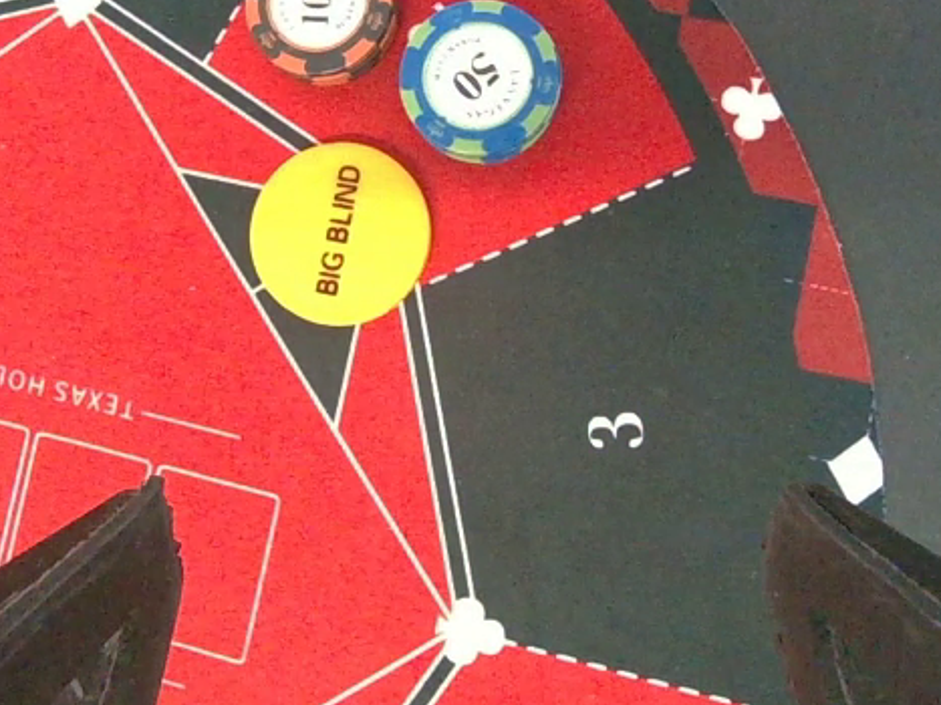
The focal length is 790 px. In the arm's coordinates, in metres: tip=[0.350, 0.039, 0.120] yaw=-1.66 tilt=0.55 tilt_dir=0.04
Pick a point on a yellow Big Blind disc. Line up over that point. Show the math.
Yellow Big Blind disc: pixel (339, 228)
Going straight down, the gripper lands at: (502, 422)
Gap right in the picture ≈ -0.042 m
Gap up in the picture ≈ 0.049 m
Picture right, in the arm's axes = (cos(yaw), sin(yaw)) = (cos(-1.66), sin(-1.66)) = (-0.089, -0.996)
Picture up, in the arm's axes = (-sin(yaw), cos(yaw)) = (0.996, -0.089)
Move = gap right × picture right + gap up × picture up = -0.042 × (-0.089, -0.996) + 0.049 × (0.996, -0.089) = (0.053, 0.037) m
Goal = tip + move = (0.350, 0.039) + (0.053, 0.037) = (0.403, 0.076) m
Distance to move = √(0.053² + 0.037²) = 0.065 m
Lined up before moving (within 0.02 m)? 0.065 ≥ 0.02, so no
